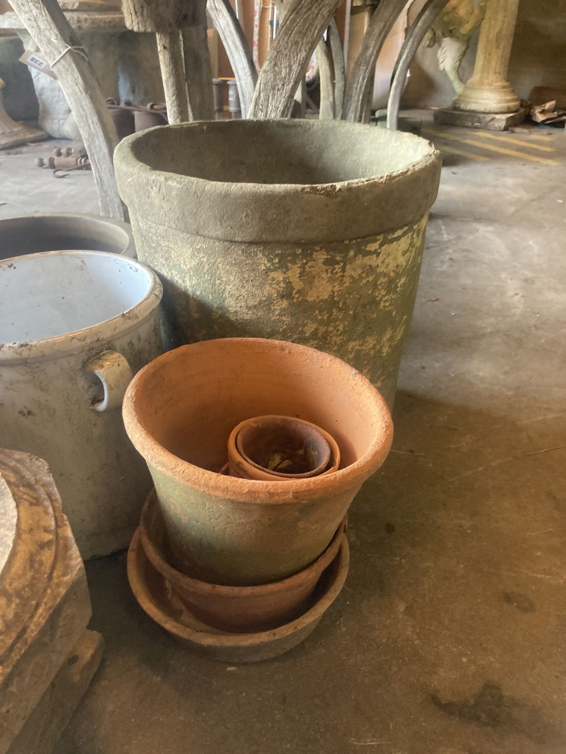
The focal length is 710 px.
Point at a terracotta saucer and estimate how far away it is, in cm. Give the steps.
Position in the image: (220, 639)
Endpoints: (141, 606), (319, 620)
Span in the image = √((319 - 141)² + (620 - 606)²) = 179 px
True span ≈ 20.4 cm
Distance from the camera = focal length × true span / span in the image = 710 × 20.4 / 179 = 80.9 cm
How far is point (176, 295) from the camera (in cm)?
90.2
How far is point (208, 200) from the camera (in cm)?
79.4
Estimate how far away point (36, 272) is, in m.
0.942
